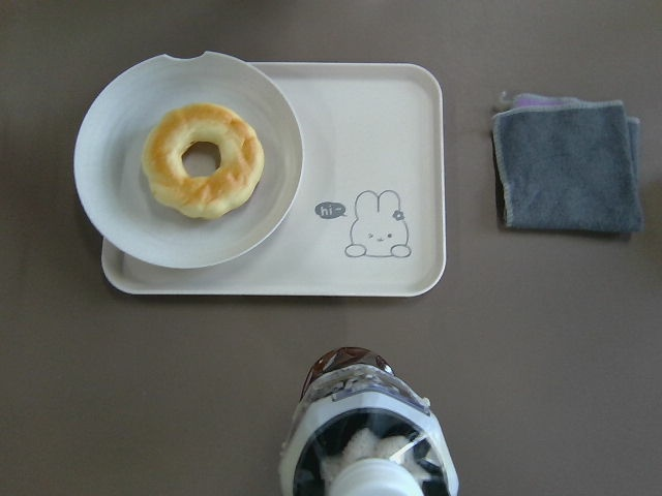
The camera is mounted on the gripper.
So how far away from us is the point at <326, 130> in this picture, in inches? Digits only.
18.0
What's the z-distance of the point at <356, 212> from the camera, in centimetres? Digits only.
44.3
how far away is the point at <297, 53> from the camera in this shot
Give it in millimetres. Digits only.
472
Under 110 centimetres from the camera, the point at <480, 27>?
yes
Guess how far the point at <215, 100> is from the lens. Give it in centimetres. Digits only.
45.5
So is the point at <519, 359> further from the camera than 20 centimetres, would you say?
yes
